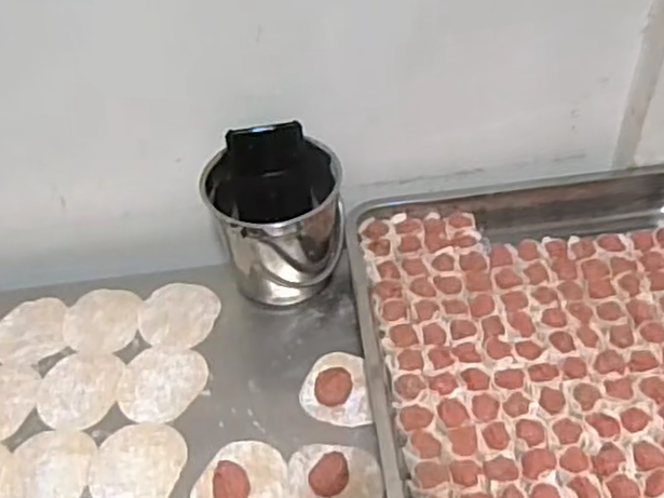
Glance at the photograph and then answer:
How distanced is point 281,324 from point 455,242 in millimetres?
199

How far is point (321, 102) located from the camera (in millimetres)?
758

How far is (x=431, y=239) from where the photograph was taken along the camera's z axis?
78.3 cm

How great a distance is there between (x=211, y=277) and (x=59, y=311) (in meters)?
0.164

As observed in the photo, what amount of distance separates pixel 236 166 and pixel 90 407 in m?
0.271

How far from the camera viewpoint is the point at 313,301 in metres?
0.779

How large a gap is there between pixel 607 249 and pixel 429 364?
0.234 metres

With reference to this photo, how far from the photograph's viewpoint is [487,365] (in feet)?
2.224

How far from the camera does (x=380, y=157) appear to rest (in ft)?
2.668

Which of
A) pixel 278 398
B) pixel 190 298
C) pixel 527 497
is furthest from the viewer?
pixel 190 298

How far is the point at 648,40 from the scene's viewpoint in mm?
737

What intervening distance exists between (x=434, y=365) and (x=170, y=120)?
1.174 ft

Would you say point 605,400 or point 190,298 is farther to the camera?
point 190,298

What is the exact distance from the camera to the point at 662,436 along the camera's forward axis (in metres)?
0.622

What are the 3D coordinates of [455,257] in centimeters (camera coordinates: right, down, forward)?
(12.6, 0.9, 76.9)

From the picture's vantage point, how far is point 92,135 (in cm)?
76.5

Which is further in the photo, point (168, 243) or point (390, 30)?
point (168, 243)

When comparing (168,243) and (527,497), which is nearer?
(527,497)

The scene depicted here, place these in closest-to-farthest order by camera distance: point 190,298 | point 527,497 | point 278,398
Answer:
point 527,497 < point 278,398 < point 190,298

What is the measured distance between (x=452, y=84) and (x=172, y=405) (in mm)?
421

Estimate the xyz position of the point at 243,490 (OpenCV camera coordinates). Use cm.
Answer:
(-7.4, 20.4, 62.9)

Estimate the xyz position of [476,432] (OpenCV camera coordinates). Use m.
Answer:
(0.122, 0.155, 0.632)

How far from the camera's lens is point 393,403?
2.146 feet
